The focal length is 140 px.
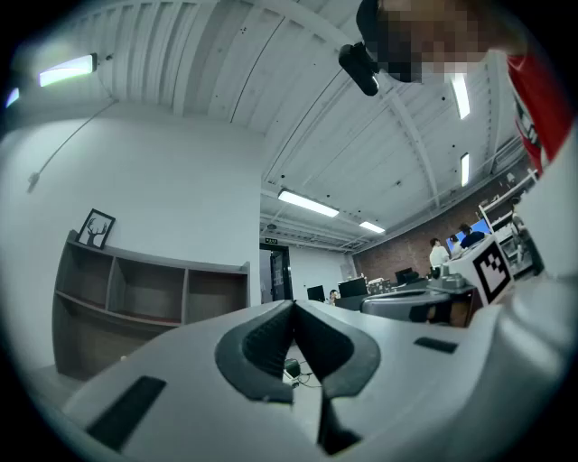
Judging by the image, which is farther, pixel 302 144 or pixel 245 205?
pixel 302 144

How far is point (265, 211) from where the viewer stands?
2.819m

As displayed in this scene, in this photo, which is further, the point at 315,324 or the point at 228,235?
the point at 228,235

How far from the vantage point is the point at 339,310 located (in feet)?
0.291

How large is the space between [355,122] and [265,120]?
1093 millimetres

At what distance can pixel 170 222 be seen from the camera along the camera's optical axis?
1.874 feet

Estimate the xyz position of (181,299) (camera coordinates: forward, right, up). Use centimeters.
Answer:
(46.8, -47.7, -30.2)

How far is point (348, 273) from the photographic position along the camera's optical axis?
181.45 inches

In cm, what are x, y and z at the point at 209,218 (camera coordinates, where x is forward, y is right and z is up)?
(70.0, -45.3, 6.7)

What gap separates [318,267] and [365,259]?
6.496ft

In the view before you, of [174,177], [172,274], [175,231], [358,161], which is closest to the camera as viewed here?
[172,274]

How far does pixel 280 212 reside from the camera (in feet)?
9.364

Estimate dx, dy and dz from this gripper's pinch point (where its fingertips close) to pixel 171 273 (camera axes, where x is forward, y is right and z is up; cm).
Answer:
(37.0, -53.6, -14.0)

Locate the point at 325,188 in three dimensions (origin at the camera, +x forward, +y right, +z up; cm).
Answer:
(238.2, 65.7, 78.0)

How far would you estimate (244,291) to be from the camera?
0.566 meters

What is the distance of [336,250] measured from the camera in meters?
4.833

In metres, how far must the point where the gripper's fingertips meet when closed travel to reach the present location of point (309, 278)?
3.983

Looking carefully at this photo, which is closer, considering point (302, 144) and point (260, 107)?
point (260, 107)

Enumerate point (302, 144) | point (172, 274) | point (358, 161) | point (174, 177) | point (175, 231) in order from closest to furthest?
point (172, 274) < point (175, 231) < point (174, 177) < point (302, 144) < point (358, 161)

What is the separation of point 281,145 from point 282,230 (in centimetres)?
217.3

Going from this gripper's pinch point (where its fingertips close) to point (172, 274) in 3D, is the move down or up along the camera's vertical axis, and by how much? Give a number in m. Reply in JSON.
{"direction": "down", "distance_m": 0.144}

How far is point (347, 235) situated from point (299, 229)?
5.786ft

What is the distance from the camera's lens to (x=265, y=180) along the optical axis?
2.106 m

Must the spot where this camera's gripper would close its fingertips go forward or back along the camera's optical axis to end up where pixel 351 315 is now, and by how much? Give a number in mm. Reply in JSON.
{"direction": "back", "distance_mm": 32}

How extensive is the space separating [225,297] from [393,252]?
508.6 centimetres

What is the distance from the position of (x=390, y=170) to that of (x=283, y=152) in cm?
191.5

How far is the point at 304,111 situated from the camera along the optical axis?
1.239m
